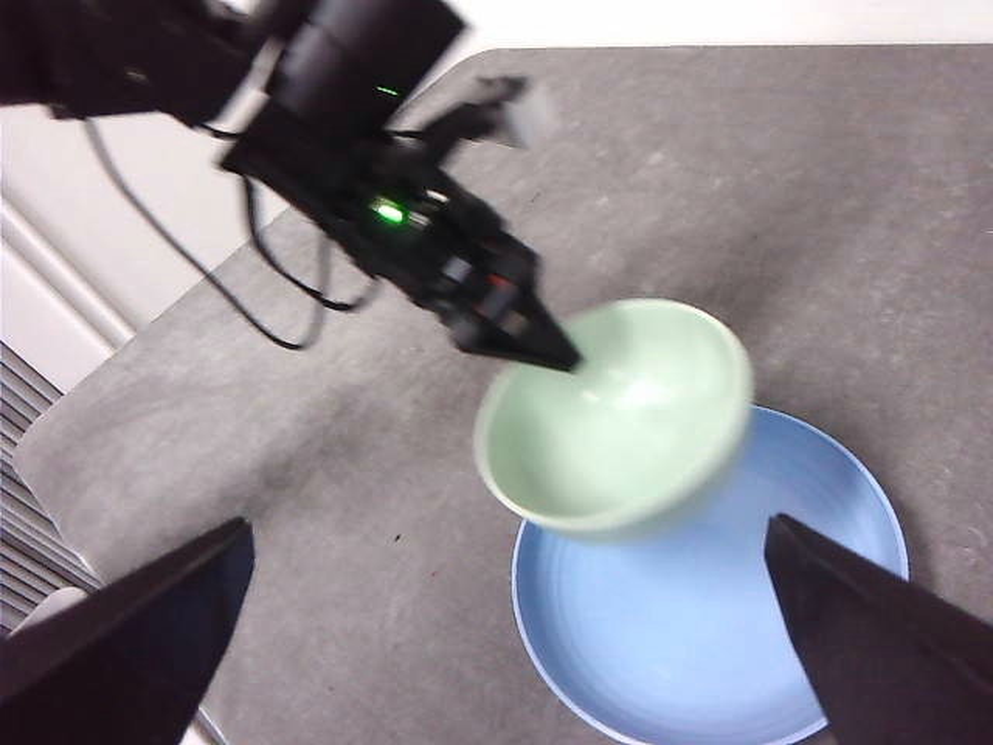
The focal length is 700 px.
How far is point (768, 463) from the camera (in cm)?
40.1
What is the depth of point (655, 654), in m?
0.357
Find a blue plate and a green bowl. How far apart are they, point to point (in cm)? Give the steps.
Blue plate: at (657, 635), depth ≈ 36.3 cm
Green bowl: at (595, 450), depth ≈ 38.1 cm
Difference across the image ≈ 9.8 cm
Depth difference = 38.1 − 36.3 = 1.8 cm
Distance = √(difference across the image² + depth difference²) = √(9.8² + 1.8²) = 10.0 cm
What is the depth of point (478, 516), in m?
0.459
